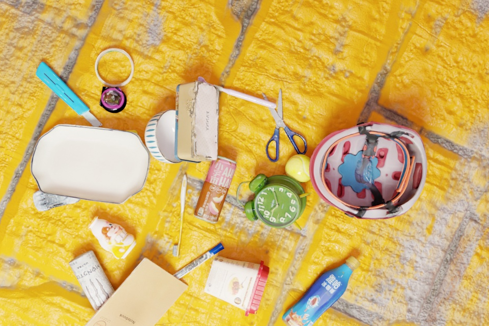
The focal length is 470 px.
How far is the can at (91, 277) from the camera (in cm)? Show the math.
Opposite edges: (79, 255), (104, 302)
True size ≈ 11.9 cm
Size in pixels = √((104 − 79)² + (302 − 255)²) = 53 px
Depth = focal length × true size / size in pixels = 470 × 11.9 / 53 = 105.5 cm
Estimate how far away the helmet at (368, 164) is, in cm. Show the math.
Opposite edges: (310, 168), (427, 168)
True size ≈ 25.8 cm
Size in pixels = 427 − 310 = 117 px
Depth = focal length × true size / size in pixels = 470 × 25.8 / 117 = 103.6 cm
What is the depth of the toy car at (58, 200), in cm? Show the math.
Opposite edges: (34, 192), (78, 201)
True size ≈ 10.0 cm
Size in pixels = √((78 − 34)² + (201 − 192)²) = 45 px
Depth = focal length × true size / size in pixels = 470 × 10.0 / 45 = 104.4 cm
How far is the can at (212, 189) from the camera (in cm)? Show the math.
Opposite edges: (225, 157), (203, 220)
True size ≈ 14.9 cm
Size in pixels = √((225 − 203)² + (220 − 157)²) = 67 px
Depth = focal length × true size / size in pixels = 470 × 14.9 / 67 = 104.5 cm
